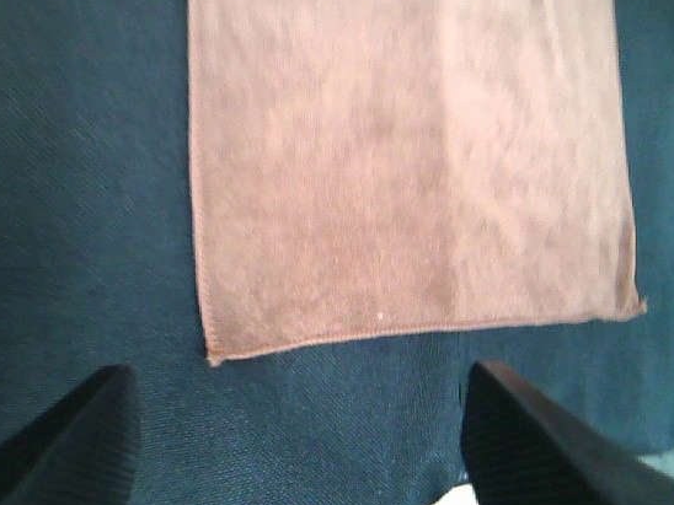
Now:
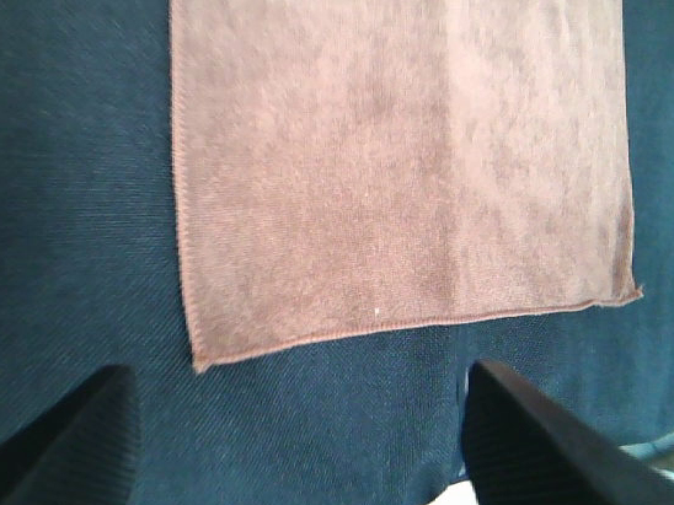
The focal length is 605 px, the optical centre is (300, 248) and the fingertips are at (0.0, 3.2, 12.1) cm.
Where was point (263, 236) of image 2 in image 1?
[272, 245]
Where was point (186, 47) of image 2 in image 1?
[202, 78]
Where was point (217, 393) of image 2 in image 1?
[229, 386]
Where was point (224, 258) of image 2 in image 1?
[236, 264]
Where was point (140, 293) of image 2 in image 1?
[160, 293]
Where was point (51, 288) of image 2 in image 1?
[81, 286]
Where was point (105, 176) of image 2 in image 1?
[130, 190]
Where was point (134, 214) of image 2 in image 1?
[155, 223]
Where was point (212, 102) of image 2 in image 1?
[225, 126]
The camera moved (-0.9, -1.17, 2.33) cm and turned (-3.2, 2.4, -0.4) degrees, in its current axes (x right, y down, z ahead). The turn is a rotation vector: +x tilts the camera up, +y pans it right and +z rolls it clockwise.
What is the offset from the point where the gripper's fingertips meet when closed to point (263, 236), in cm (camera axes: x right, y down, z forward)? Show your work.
Same point in image 1: (272, 245)
Lens distortion: small
Corrected for the turn = (272, 245) rotated by (3.2, -2.4, 0.4) degrees = (247, 211)
Disparity in y = 211 - 236 = -25 px
Pixels from centre = 211 - 248 = -37 px
Depth = (focal length · move down - pixels from centre · move ahead) / disparity = (605 · (-1.17) - (-37) · 2.33) / (-25) = (-707.85 - (-86.21)) / (-25) = -621.64 / (-25) = 24.9 cm
Right of the camera = (x - centre x) · depth / focal length = (263 - 300) · 24.9 / 605 = -1.5 cm
Down from the camera = (y - centre y) · depth / focal length = (236 - 248) · 24.9 / 605 = -0.5 cm
Offset = (right, down, depth) - fingertips = (-1.5, -0.5, 24.9) - (0.0, 3.2, 12.1) = (-1.5, -3.7, 12.8) cm
Would the fingertips close on that exact spot? no
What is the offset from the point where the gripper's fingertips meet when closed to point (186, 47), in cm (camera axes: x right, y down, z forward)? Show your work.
Same point in image 1: (202, 78)
Lens distortion: small
Corrected for the turn = (202, 78) rotated by (3.2, -2.4, 0.4) degrees = (175, 39)
Disparity in x = 175 - 186 = -11 px
Pixels from centre = 175 - 300 = -125 px
Depth = (focal length · move right - pixels from centre · move ahead) / disparity = (605 · (-0.9) - (-125) · 2.33) / (-11) = (-544.5 - (-291.25)) / (-11) = -253.25 / (-11) = 23.0 cm
Right of the camera = (x - centre x) · depth / focal length = (186 - 300) · 23.0 / 605 = -4.3 cm
Down from the camera = (y - centre y) · depth / focal length = (47 - 248) · 23.0 / 605 = -7.6 cm
Offset = (right, down, depth) - fingertips = (-4.3, -7.6, 23.0) - (0.0, 3.2, 12.1) = (-4.3, -10.8, 10.9) cm
Would the fingertips close on that exact spot? no
